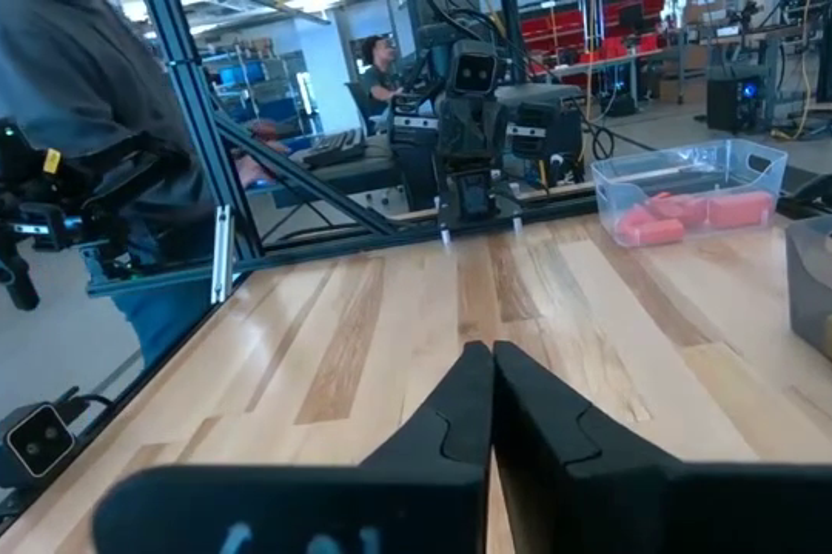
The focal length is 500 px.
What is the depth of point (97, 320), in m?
3.077
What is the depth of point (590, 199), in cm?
75.7
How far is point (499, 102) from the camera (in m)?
0.556
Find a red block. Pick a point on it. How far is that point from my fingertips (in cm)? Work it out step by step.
Where the fingertips would meet: pixel (492, 365), depth: about 10.9 cm
Red block: pixel (735, 210), depth: about 57.8 cm
Ahead = object depth - fingertip depth = 57.8 - 10.9 = 46.9 cm
Right of the fingertips: about 32.9 cm
Down from the fingertips: about -10.1 cm
Distance = sqrt(ahead^2 + right^2 + down^2) = sqrt(46.9^2 + 32.9^2 + (-10.1)^2) = 58.2 cm
